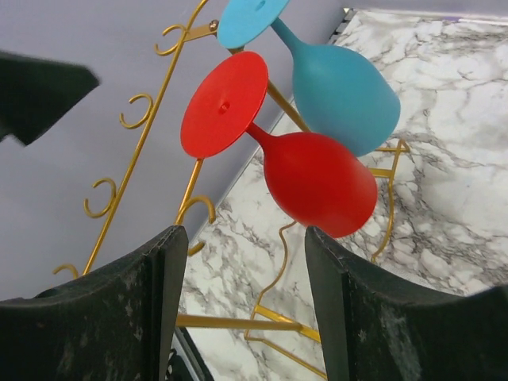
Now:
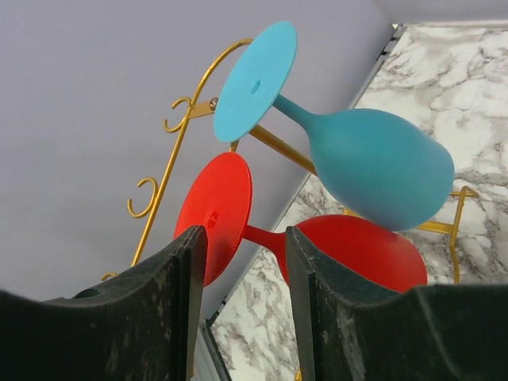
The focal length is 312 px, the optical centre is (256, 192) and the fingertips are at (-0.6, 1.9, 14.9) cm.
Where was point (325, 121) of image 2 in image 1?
[309, 48]
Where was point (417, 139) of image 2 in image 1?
[377, 82]
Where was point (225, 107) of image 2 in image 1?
[229, 22]
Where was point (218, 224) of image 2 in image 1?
[228, 112]
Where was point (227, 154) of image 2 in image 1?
[243, 53]
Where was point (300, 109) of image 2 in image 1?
[291, 33]
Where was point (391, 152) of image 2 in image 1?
[358, 84]
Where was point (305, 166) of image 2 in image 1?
[280, 101]
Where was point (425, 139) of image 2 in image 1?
[382, 83]
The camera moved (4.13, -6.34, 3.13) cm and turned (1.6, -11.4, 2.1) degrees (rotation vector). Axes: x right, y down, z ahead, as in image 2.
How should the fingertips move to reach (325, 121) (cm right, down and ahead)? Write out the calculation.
Match in image 1: (309, 48)
Lens distortion: small
Corrected for the turn = (309, 48) rotated by (-1.6, 11.4, -2.1) degrees = (369, 48)
Disparity in y = 48 - 121 = -73 px
Pixels from centre = 48 - 192 = -144 px
Depth = (focal length × move down - pixels from centre × move ahead) / disparity = (312 × (-6.34) - (-144) × 3.13) / (-73) = (-1978.08 - (-450.72)) / (-73) = -1527.36 / (-73) = 20.9 cm
Right of the camera = (x - centre x) × depth / focal length = (325 - 256) × 20.9 / 312 = 4.6 cm
Down from the camera = (y - centre y) × depth / focal length = (121 - 192) × 20.9 / 312 = -4.8 cm
From the fingertips = (right, down, depth) - fingertips = (4.6, -4.8, 20.9) - (-0.6, 1.9, 14.9) = (5.2, -6.7, 6.0) cm
Between the fingers? no
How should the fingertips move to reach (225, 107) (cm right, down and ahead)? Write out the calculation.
Match in image 1: (229, 22)
Lens distortion: small
Corrected for the turn = (229, 22) rotated by (-1.6, 11.4, -2.1) degrees = (285, 33)
Disparity in y = 33 - 107 = -74 px
Pixels from centre = 33 - 192 = -159 px
Depth = (focal length × move down - pixels from centre × move ahead) / disparity = (312 × (-6.34) - (-159) × 3.13) / (-74) = (-1978.08 - (-497.67)) / (-74) = -1480.41 / (-74) = 20.0 cm
Right of the camera = (x - centre x) × depth / focal length = (225 - 256) × 20.0 / 312 = -2.0 cm
Down from the camera = (y - centre y) × depth / focal length = (107 - 192) × 20.0 / 312 = -5.4 cm
From the fingertips = (right, down, depth) - fingertips = (-2.0, -5.4, 20.0) - (-0.6, 1.9, 14.9) = (-1.4, -7.3, 5.1) cm
Between the fingers? no
